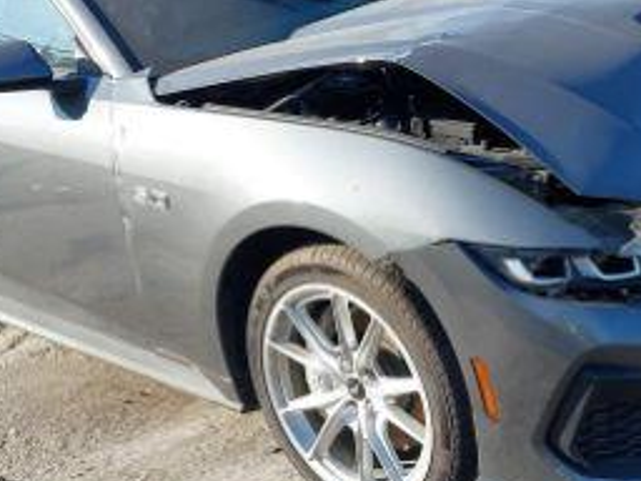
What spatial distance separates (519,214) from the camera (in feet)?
9.41

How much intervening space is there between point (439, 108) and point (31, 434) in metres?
1.79

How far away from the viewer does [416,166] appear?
3.03 m

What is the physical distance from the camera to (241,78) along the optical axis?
11.5 ft

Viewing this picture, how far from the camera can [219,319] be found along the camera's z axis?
360 centimetres

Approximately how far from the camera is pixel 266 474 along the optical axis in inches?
150

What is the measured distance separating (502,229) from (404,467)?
2.55 feet

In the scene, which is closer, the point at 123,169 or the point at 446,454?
the point at 446,454

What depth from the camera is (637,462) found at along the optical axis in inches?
114

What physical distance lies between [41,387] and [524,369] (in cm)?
232

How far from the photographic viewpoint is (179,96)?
366 centimetres

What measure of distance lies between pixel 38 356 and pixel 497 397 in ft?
8.09

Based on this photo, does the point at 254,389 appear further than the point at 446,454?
Yes

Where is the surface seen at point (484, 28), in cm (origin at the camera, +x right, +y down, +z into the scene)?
(42, -55, 335)

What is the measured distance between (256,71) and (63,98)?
73cm

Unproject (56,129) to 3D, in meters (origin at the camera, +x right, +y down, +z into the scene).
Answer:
(-0.79, -0.33, 3.95)

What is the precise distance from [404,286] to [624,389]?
57cm

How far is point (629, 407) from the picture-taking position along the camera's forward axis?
2865mm

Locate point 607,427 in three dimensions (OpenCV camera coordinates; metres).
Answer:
(0.65, 0.42, 2.90)

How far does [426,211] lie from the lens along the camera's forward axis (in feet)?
9.72
